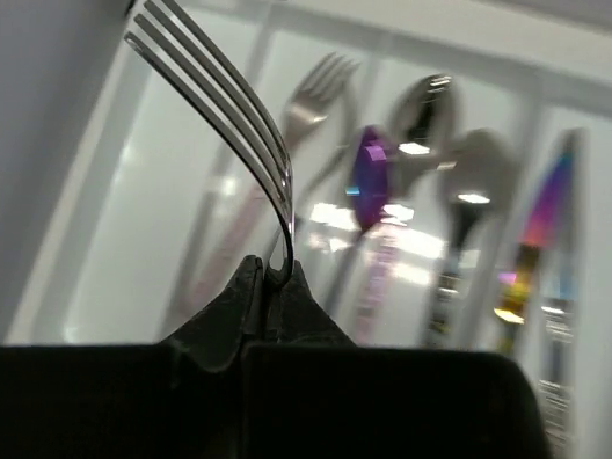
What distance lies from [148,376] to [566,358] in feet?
1.023

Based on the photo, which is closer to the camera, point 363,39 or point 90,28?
point 363,39

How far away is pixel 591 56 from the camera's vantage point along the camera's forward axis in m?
0.302

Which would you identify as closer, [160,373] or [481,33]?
[160,373]

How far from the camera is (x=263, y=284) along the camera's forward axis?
0.383ft

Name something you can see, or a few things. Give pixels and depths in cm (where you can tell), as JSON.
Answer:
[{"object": "tray", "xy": [150, 237], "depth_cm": 31.4}, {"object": "fork", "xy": [225, 109]}]

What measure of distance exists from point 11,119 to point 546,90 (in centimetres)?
35.3

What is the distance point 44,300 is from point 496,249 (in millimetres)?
291

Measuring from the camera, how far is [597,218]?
0.958 feet

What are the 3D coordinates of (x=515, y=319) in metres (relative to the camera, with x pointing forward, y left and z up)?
(0.289, -0.131, -0.056)

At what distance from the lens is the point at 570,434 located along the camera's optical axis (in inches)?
11.10

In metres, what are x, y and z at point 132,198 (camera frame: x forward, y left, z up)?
(0.317, 0.122, 0.022)

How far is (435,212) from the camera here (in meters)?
0.298

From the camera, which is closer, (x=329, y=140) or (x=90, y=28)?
(x=329, y=140)

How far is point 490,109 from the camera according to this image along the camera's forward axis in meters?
0.300

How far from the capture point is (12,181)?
31.8 centimetres

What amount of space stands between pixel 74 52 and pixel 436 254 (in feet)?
0.993

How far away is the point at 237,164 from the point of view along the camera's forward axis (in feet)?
1.019
